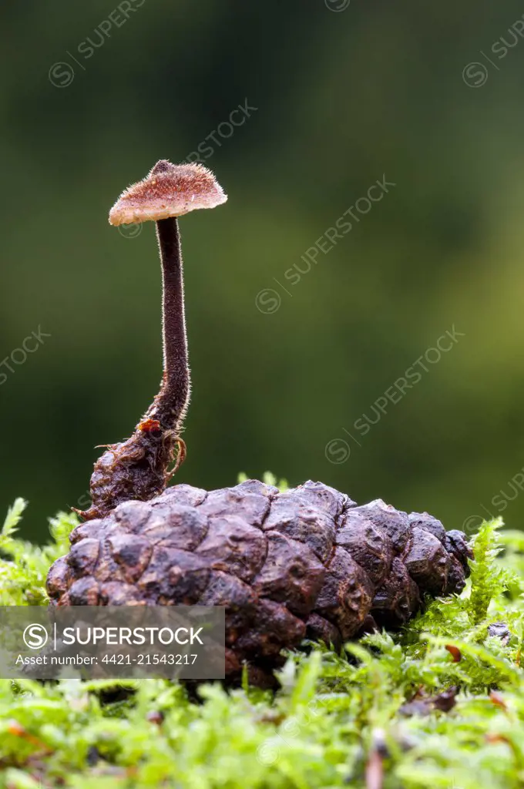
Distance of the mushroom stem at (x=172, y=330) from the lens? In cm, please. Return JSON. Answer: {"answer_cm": 15.7}
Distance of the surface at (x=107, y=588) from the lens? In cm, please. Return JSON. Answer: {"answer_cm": 12.6}
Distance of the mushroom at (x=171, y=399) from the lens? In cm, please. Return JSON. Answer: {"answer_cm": 15.9}
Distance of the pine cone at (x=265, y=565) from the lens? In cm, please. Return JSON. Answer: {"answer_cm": 13.0}
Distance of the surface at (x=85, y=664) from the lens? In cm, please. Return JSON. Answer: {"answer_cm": 12.6}
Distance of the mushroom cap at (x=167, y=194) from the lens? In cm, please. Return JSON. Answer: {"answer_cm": 14.9}
